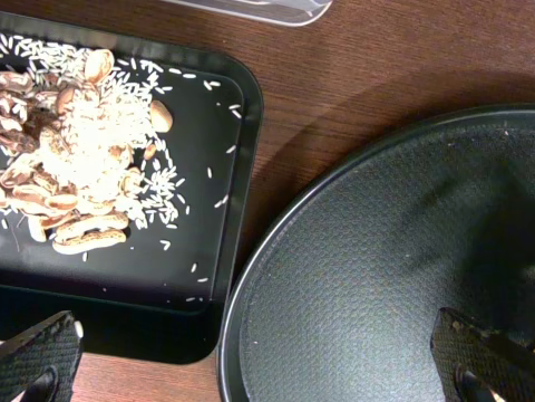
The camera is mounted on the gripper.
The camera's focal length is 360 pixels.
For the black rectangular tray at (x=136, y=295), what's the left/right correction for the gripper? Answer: left: 0.087 m
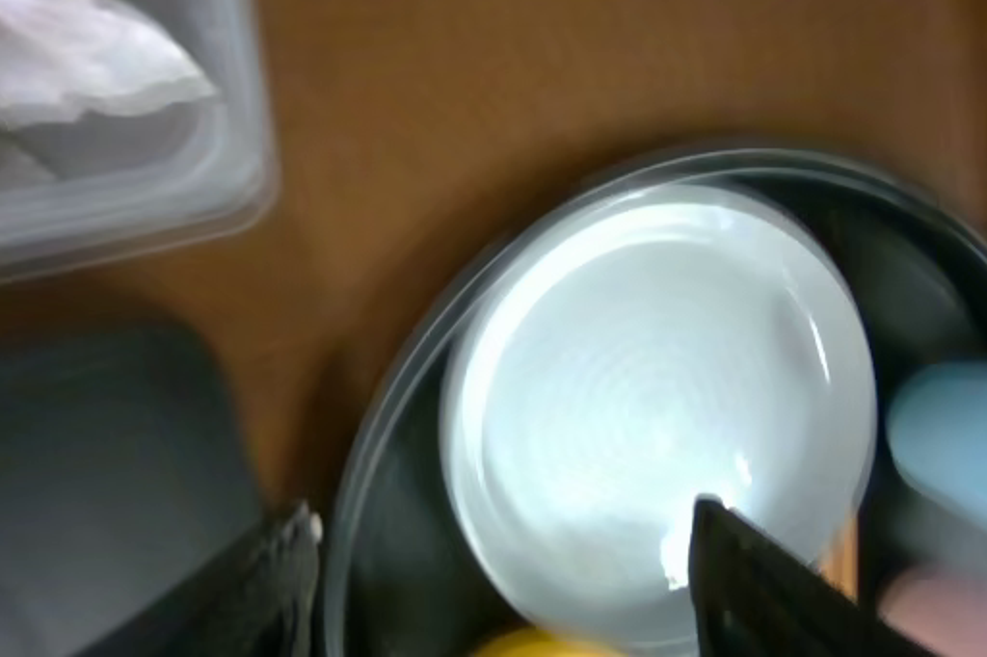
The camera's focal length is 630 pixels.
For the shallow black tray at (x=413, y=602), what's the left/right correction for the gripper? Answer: left: 0.037 m
